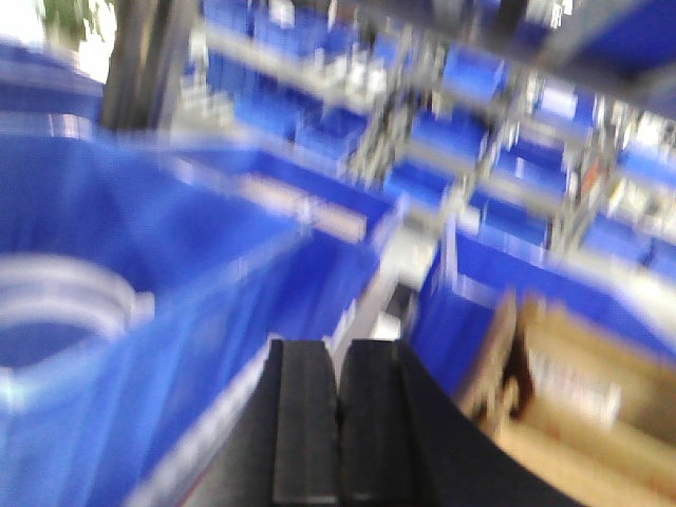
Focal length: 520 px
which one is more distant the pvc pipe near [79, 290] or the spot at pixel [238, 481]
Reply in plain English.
Of the pair the pvc pipe near [79, 290] and the spot at pixel [238, 481], the one farther out is the pvc pipe near [79, 290].
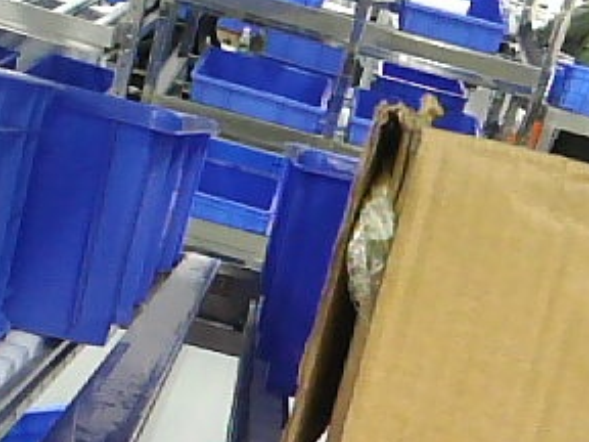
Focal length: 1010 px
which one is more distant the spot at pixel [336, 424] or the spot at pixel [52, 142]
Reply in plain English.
Of the pair the spot at pixel [336, 424] and the spot at pixel [52, 142], the one farther out is the spot at pixel [52, 142].
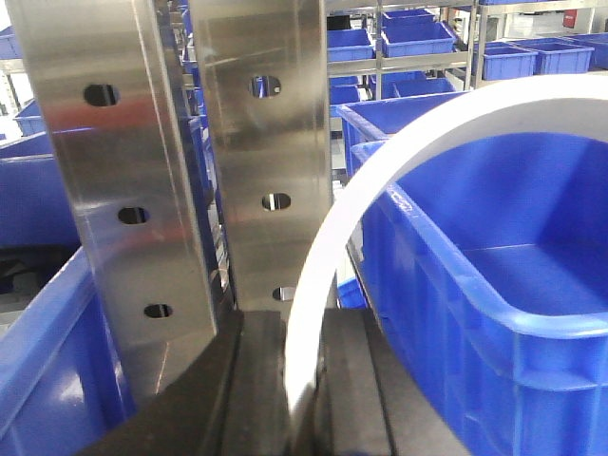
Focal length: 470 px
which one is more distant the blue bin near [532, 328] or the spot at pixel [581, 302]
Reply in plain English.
Of the pair the blue bin near [532, 328] and the spot at pixel [581, 302], the one farther out is the spot at pixel [581, 302].
